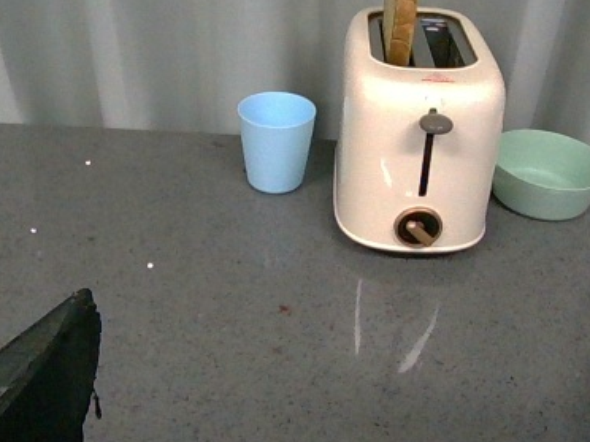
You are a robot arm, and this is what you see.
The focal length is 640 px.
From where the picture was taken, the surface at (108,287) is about 523 millimeters away.
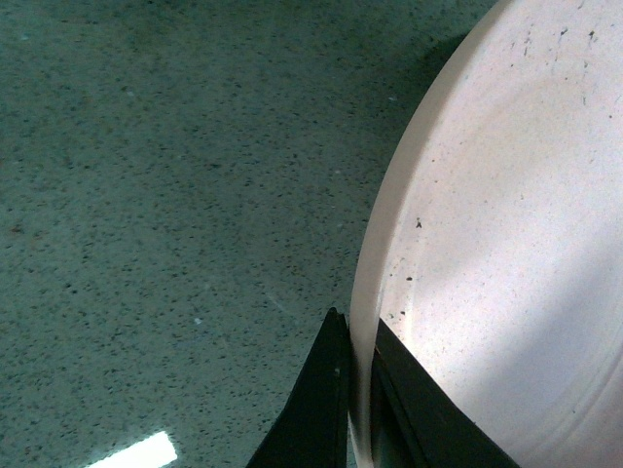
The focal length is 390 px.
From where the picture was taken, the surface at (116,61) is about 229 millimeters away.
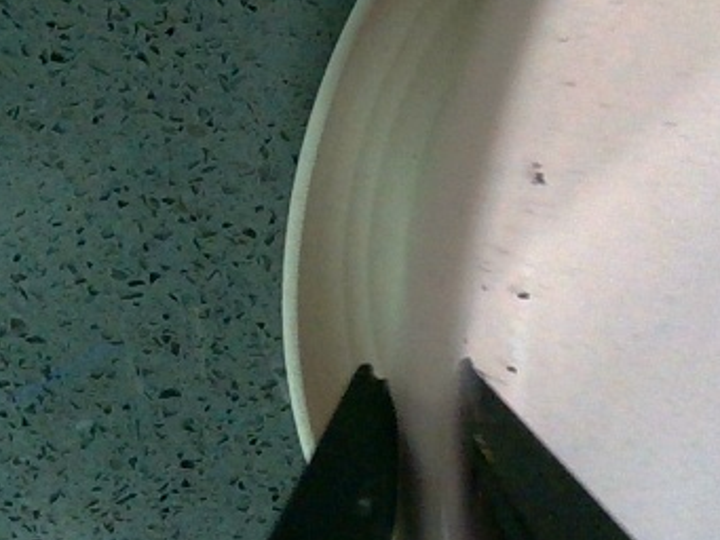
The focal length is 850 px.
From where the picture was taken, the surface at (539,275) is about 116 millimeters away.
